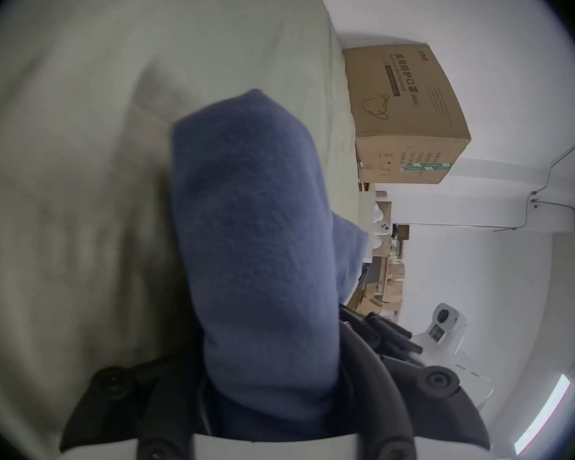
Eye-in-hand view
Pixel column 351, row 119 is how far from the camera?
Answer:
approximately 584 millimeters
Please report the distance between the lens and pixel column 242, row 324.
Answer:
approximately 56 millimeters
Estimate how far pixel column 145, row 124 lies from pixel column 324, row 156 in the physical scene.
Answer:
approximately 214 millimeters
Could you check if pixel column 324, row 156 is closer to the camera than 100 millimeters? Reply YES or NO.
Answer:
NO
